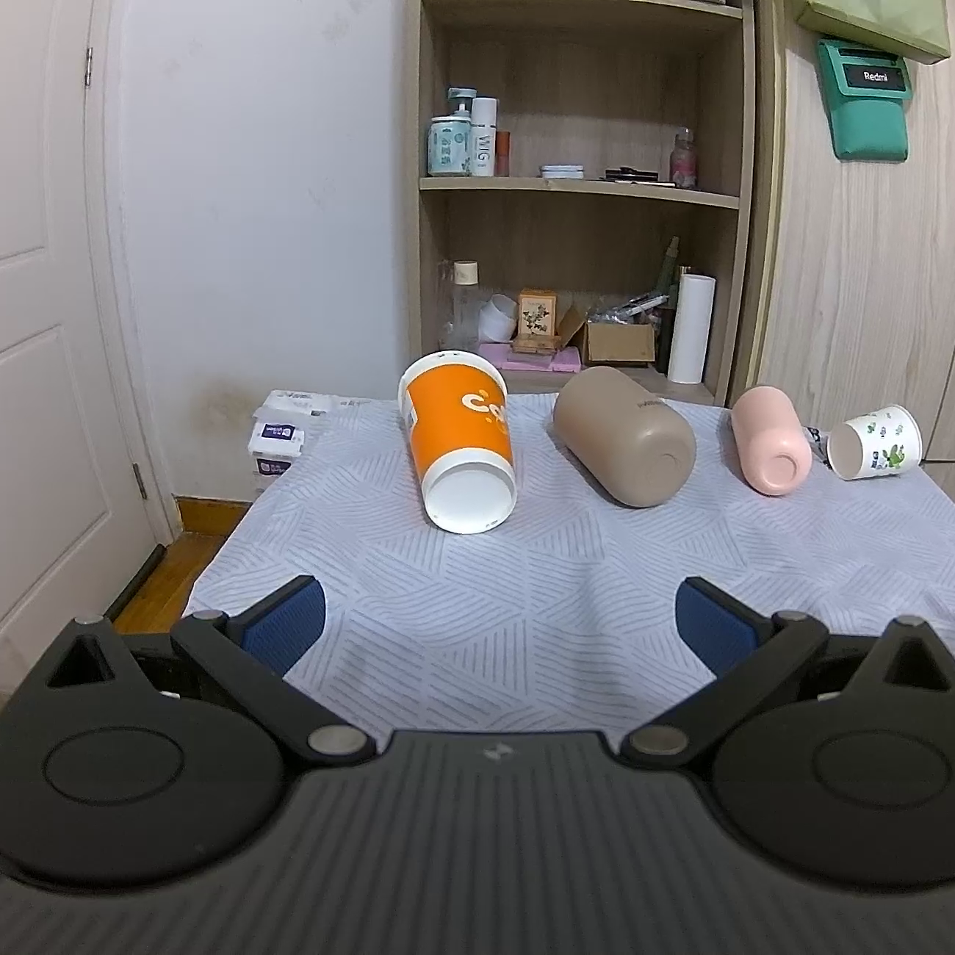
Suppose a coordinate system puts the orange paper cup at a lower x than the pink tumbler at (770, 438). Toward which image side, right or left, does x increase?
Right.

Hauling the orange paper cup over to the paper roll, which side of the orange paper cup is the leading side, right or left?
Right.

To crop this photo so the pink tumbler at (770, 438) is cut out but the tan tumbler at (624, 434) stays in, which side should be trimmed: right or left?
Right.

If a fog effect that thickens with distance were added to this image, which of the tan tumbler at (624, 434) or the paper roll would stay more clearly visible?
The tan tumbler.

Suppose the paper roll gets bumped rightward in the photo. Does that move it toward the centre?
No.

